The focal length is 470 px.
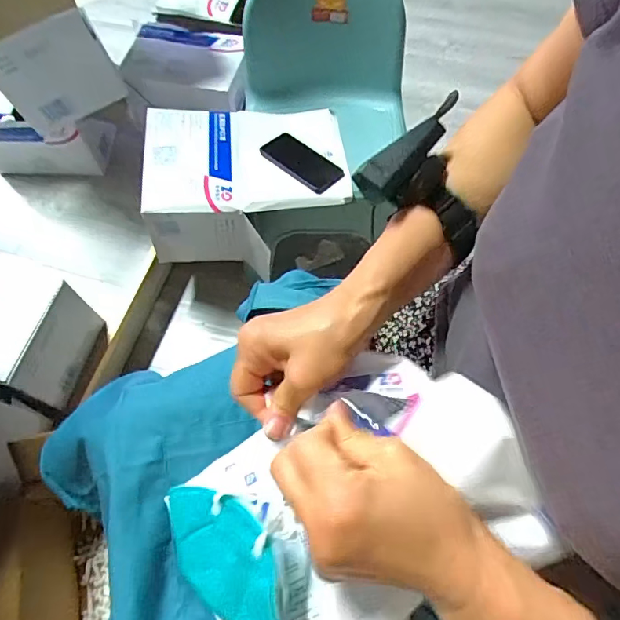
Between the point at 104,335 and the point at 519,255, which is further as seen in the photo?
the point at 104,335

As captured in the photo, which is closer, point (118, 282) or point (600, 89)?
point (600, 89)

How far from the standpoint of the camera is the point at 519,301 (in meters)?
0.228

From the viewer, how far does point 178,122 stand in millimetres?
856

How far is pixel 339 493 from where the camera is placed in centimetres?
23.2

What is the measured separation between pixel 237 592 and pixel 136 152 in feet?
3.162

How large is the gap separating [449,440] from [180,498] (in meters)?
0.226

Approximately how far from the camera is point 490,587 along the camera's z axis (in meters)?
0.227

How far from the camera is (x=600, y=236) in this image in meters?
0.193

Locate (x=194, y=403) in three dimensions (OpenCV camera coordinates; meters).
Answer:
(-0.112, 0.090, 0.452)

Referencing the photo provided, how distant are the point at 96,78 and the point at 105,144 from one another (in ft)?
0.565

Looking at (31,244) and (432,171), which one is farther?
(31,244)

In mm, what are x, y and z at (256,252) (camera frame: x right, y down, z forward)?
(-108, -116, 939)

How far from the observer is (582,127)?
0.677 feet

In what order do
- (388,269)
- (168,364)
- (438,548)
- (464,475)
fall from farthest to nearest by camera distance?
(168,364)
(388,269)
(464,475)
(438,548)

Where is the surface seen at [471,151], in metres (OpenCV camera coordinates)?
(0.117, -0.115, 0.340)

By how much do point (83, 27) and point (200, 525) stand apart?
30.38 inches

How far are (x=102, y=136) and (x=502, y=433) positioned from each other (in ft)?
3.202

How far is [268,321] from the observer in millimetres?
341

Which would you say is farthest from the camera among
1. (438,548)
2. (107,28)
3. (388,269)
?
(107,28)

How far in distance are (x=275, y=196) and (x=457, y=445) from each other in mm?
630

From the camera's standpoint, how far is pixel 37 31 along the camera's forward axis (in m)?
0.701

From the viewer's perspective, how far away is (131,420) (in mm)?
452
